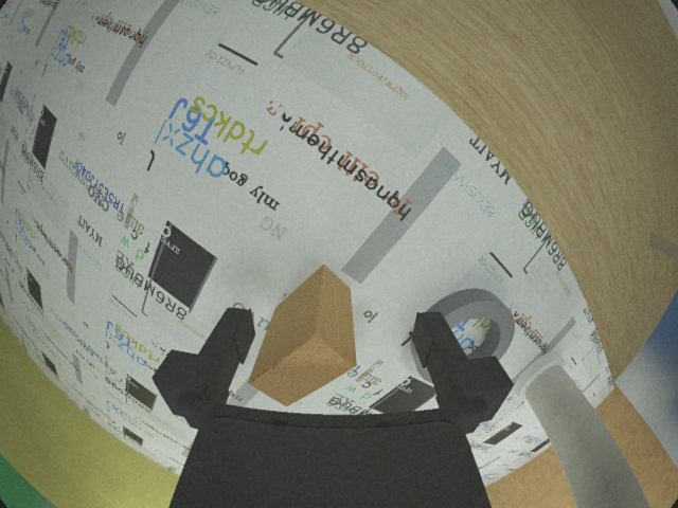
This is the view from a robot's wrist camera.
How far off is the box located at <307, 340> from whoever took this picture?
Maybe 13 centimetres.
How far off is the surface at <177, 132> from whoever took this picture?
I'd say 17 centimetres.
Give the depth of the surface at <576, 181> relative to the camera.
98 centimetres from the camera.
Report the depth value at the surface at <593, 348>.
Estimated at 28 centimetres.
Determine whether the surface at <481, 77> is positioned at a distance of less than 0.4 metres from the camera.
No
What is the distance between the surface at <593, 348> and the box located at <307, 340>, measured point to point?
Best guess: 51 centimetres.
